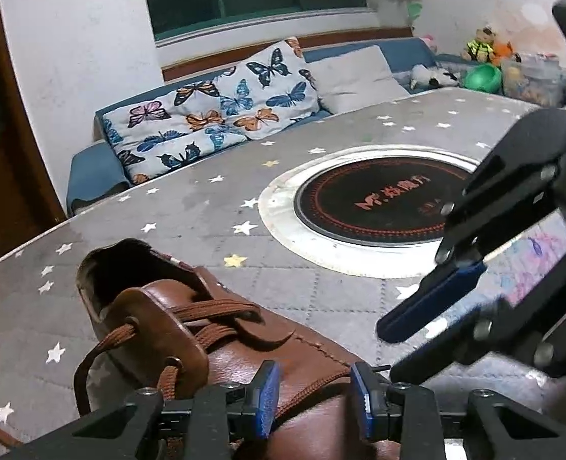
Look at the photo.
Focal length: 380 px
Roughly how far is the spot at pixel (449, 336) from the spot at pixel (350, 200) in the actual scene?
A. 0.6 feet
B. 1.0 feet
B
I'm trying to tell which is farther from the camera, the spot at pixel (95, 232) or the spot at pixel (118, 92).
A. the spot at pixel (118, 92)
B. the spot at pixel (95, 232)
A
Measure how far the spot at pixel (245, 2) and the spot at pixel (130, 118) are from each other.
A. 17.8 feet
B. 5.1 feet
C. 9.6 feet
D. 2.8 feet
B
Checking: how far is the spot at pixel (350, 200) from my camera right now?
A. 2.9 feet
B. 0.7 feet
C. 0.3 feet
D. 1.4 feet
D
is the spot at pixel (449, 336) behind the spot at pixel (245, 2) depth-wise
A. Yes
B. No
B
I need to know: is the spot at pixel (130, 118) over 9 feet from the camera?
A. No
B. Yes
A
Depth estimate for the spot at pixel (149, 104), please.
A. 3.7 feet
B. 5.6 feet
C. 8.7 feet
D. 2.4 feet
B
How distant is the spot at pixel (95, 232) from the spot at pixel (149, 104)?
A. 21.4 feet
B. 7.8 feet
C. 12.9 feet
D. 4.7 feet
D
